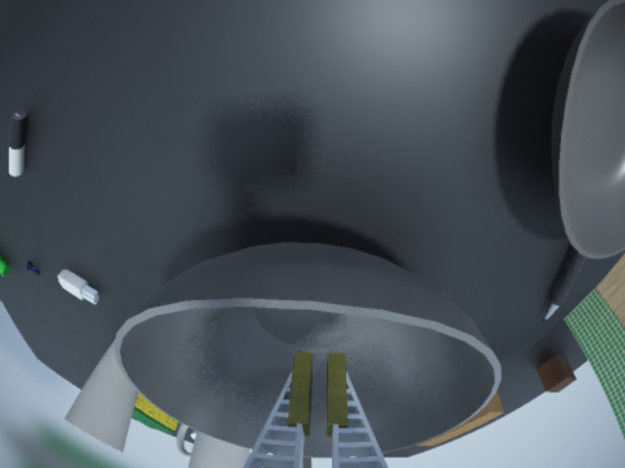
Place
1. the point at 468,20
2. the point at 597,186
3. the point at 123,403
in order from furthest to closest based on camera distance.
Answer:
1. the point at 123,403
2. the point at 597,186
3. the point at 468,20

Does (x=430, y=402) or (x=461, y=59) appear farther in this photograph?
(x=430, y=402)

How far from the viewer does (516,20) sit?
74 millimetres

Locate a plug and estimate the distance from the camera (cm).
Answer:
[77, 286], 17.9 cm

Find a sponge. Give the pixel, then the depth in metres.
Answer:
[152,416], 0.311 metres

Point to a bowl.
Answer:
(257,346)

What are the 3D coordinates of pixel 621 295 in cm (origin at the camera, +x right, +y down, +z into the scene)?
(131.3, 26.8, 60.7)

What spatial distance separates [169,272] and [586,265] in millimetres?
326

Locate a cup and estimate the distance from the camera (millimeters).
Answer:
(104, 403), 169 millimeters

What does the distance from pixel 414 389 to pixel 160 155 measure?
8.43 inches

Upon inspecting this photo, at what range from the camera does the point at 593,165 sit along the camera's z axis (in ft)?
0.331

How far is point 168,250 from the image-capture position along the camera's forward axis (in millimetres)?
160

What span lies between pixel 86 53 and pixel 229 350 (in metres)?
0.215

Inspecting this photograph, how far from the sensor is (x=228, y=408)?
17.2 cm

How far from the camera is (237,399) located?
7.07 inches

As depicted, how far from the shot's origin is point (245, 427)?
6.75 inches

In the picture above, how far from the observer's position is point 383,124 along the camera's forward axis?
0.368 ft

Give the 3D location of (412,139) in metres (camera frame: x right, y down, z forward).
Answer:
(0.045, -0.043, 0.115)

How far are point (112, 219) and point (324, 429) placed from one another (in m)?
0.219

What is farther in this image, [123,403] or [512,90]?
[123,403]

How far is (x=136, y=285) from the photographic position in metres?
0.183
